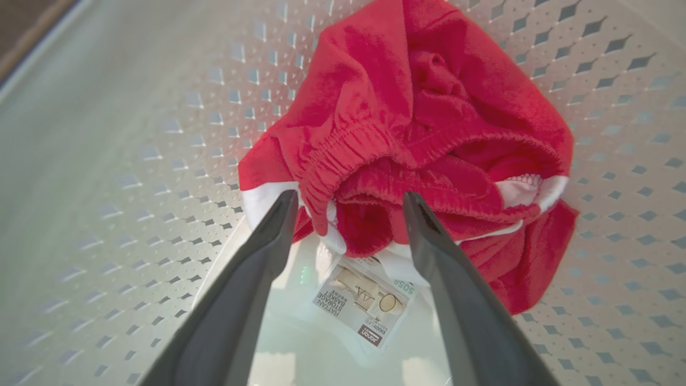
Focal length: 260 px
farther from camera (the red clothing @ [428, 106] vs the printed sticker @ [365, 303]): The printed sticker.
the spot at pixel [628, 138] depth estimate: 128 mm.
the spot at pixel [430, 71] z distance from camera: 134 mm.
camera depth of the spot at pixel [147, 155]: 88 mm.
